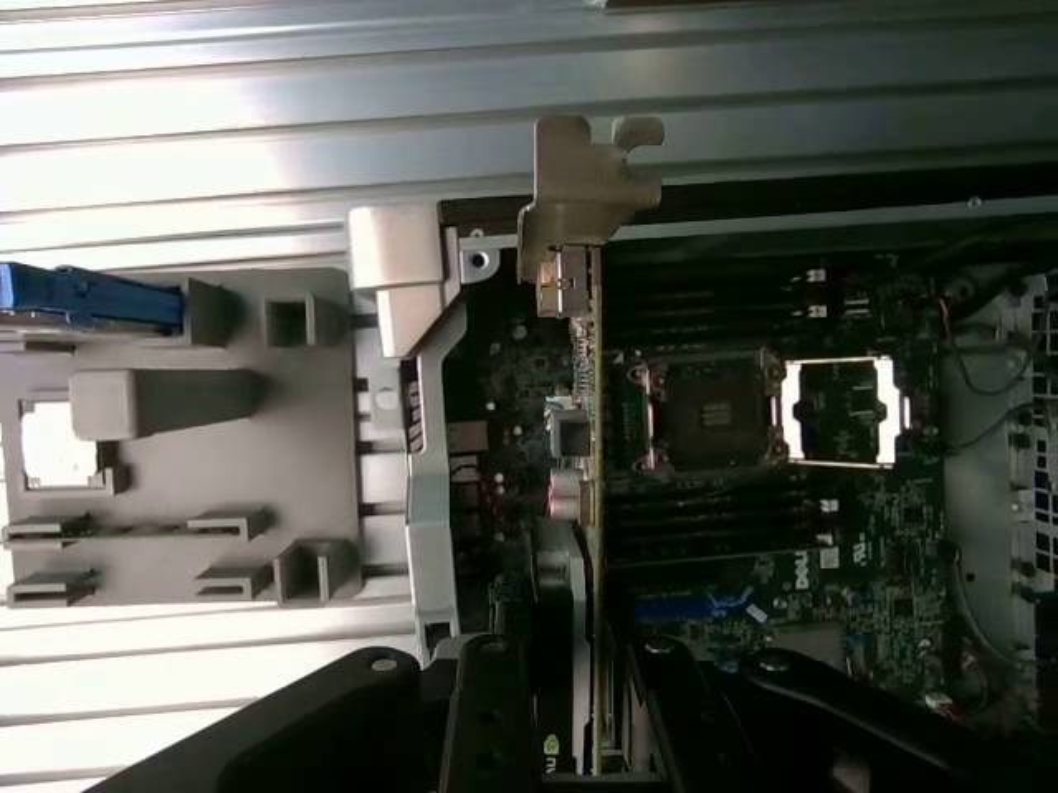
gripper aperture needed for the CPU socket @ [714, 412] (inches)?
Approximately 3.2 inches
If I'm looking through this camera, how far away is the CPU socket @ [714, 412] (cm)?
Approximately 39.3 centimetres
